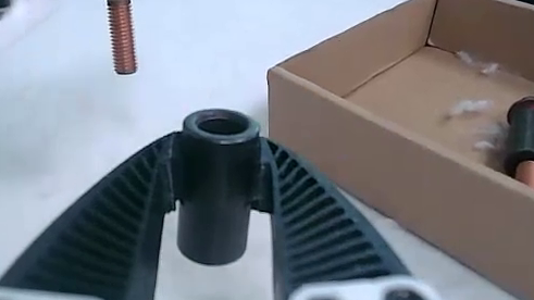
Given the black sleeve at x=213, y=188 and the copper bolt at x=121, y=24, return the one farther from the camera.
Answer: The copper bolt.
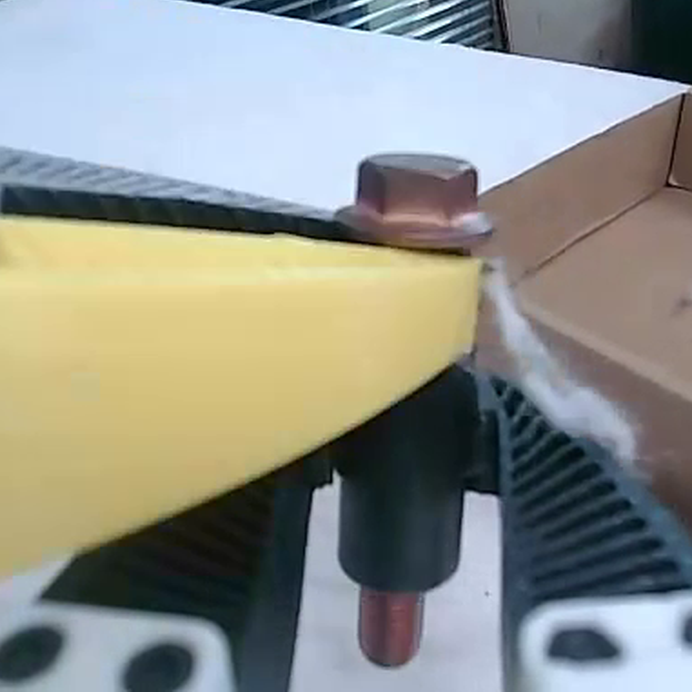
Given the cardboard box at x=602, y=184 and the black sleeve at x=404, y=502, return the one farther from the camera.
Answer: The cardboard box.
